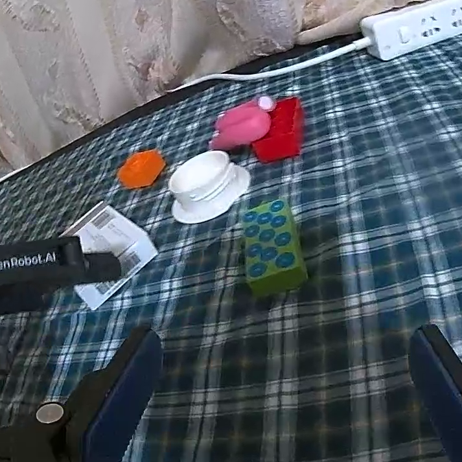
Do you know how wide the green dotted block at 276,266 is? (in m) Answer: Maybe 0.030 m.
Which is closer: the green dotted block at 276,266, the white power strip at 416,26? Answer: That's the green dotted block.
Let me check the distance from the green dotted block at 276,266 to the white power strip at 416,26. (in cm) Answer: Looks like 31.1 cm.
